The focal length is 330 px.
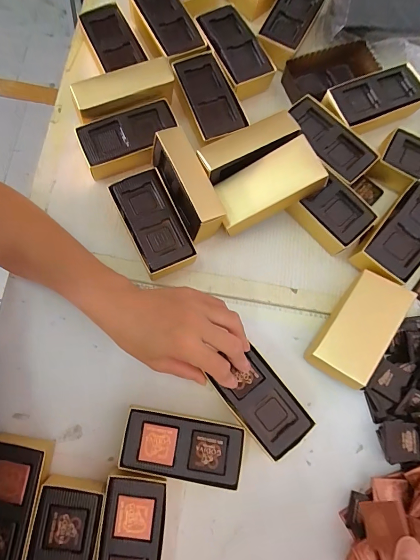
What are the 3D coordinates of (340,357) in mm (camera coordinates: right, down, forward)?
(124, 78, 343)

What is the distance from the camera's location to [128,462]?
0.961 ft

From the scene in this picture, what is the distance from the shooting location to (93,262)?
315mm

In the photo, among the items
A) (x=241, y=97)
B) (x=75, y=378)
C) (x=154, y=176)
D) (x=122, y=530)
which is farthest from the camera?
(x=241, y=97)

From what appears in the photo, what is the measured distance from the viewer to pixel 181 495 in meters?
0.317

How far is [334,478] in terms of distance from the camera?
35.0 centimetres

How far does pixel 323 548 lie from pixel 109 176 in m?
0.464

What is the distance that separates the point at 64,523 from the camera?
10.61 inches

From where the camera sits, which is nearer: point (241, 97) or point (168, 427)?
point (168, 427)

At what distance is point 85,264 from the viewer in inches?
12.20

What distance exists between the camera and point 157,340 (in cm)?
27.7

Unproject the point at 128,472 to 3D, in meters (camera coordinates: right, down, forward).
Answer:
(-0.078, 0.180, 0.291)

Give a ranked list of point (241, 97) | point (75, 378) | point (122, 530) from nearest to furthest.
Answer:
point (122, 530), point (75, 378), point (241, 97)

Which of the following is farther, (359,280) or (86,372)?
(359,280)

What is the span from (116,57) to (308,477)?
53.9 centimetres

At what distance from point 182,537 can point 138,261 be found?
0.284 m

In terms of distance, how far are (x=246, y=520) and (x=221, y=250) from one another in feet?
0.925

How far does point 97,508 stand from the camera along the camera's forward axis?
0.915ft

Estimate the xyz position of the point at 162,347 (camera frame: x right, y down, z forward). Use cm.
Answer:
(-4.3, 5.9, 27.8)

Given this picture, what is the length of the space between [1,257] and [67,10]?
1.691 m

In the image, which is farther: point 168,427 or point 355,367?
point 355,367

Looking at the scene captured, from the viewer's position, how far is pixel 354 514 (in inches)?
13.32

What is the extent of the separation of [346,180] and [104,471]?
41.0 cm
